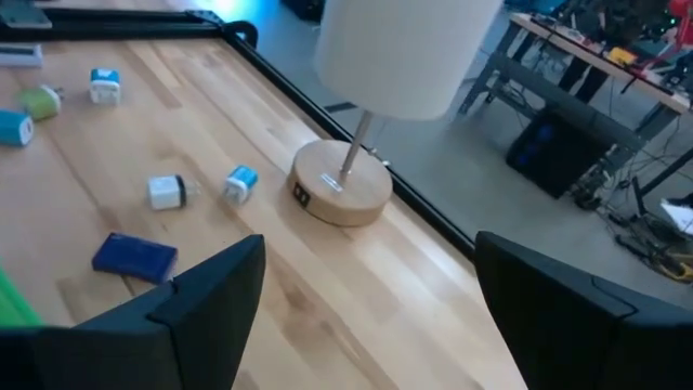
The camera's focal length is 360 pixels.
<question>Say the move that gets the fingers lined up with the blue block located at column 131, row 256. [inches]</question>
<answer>I'd say 8.0 inches left and 4.3 inches down.</answer>
